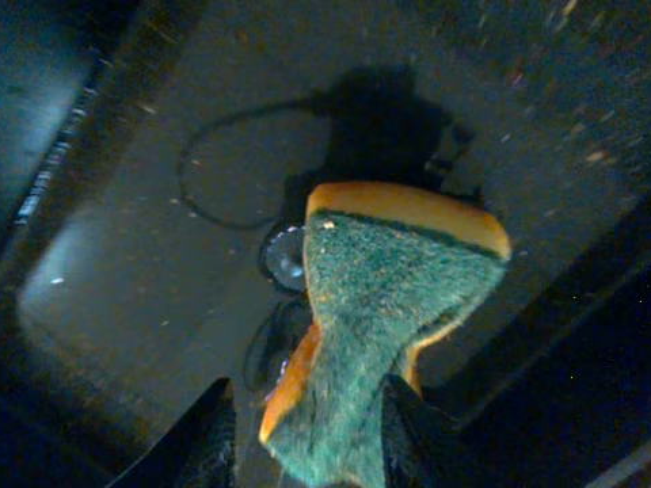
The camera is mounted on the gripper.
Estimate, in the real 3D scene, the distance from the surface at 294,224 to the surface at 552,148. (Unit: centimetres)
8.3 cm
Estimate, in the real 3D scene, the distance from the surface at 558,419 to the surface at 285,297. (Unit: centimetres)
9.4 cm
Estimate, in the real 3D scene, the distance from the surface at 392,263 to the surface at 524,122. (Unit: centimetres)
6.1 cm
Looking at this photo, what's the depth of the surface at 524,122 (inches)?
5.3 in
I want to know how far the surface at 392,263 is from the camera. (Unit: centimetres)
11.7 cm
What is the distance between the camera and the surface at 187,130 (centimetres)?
14.3 cm
